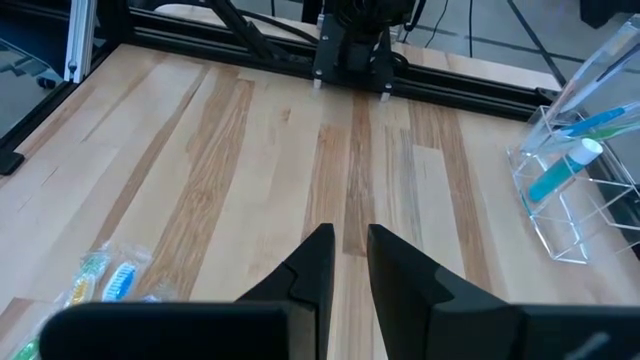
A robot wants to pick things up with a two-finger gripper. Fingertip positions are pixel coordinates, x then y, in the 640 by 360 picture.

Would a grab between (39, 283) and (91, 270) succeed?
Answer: No

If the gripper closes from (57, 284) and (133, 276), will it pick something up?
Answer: Yes

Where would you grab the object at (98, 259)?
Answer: [[66, 283], [122, 271]]

